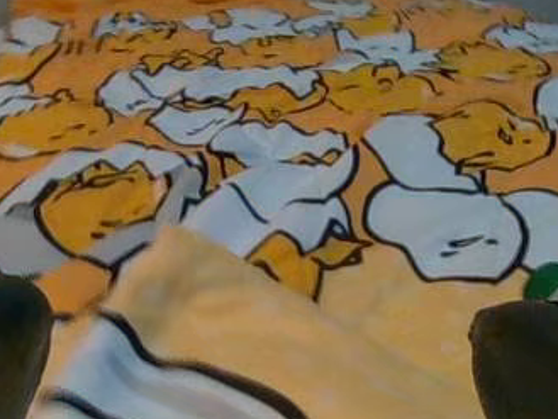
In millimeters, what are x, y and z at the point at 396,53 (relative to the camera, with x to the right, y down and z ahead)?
(141, -190, 883)

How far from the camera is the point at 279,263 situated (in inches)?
16.78

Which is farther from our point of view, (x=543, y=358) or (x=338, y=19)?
(x=338, y=19)

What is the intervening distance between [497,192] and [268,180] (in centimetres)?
17.1

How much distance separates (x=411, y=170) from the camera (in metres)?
0.564

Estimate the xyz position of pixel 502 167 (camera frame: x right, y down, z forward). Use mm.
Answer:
(177, -33, 578)

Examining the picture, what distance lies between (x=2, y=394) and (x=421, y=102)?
2.218 feet

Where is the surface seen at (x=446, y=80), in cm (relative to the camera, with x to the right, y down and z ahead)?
(18.0, -13.9, 78.6)

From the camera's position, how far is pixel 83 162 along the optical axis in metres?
0.584

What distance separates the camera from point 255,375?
0.836 ft

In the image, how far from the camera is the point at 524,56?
0.862 meters

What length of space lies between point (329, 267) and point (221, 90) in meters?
0.378

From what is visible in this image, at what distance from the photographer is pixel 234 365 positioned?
261mm

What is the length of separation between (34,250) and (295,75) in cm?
43.8

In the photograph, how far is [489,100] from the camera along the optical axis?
709 mm

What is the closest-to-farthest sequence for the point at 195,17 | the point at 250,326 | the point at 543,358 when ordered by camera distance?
1. the point at 543,358
2. the point at 250,326
3. the point at 195,17

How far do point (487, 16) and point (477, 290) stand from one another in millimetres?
727

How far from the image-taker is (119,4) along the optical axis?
1.081 meters

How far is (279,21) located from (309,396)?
87.3 cm

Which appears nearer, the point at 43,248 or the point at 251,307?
the point at 251,307

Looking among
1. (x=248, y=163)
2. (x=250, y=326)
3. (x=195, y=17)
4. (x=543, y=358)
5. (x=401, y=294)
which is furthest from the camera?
(x=195, y=17)

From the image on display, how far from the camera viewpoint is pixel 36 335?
0.097m
